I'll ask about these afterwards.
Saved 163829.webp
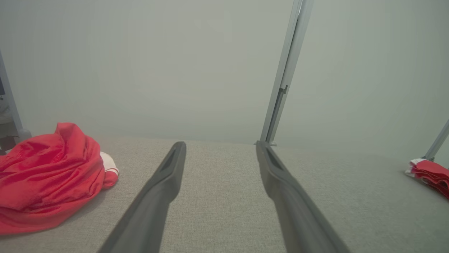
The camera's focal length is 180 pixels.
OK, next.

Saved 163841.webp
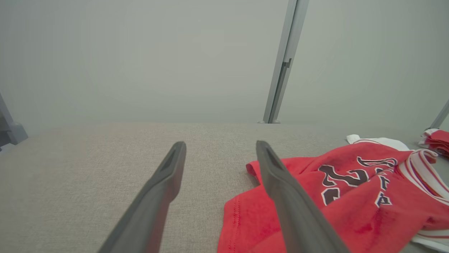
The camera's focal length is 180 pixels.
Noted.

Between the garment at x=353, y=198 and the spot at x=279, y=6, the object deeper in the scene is the spot at x=279, y=6.
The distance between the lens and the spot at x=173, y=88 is 646 mm.
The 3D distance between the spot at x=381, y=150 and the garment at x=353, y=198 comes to 166 mm.
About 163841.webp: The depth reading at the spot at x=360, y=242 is 184 mm.
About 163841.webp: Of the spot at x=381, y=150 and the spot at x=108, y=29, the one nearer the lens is the spot at x=381, y=150.
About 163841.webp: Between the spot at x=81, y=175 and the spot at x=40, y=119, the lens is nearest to the spot at x=81, y=175.
